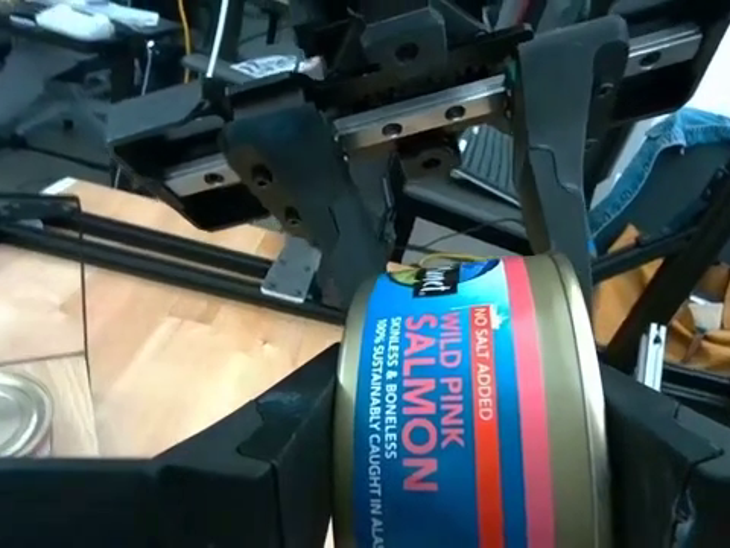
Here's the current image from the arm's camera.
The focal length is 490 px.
### what is distance of the surface at x=286, y=110 to the camera
133 millimeters.

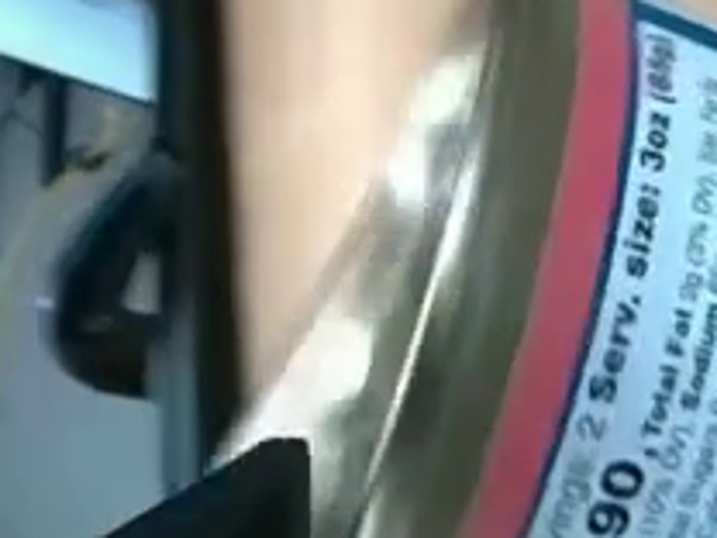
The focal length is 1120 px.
### what is distance of the surface at x=8, y=339 to the camera
2655 millimeters.

